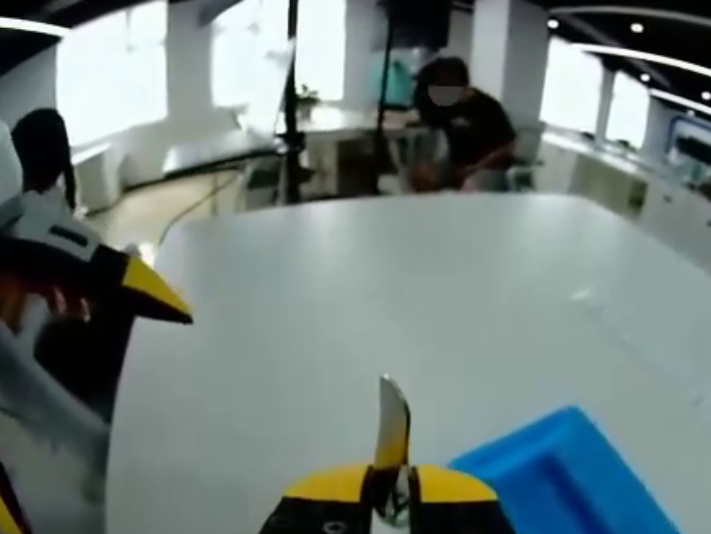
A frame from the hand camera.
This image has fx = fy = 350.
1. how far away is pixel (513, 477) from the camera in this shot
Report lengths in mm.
203 mm
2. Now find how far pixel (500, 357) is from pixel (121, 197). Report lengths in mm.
4363 mm
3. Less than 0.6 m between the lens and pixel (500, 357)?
Yep
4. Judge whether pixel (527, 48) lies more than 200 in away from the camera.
Nope
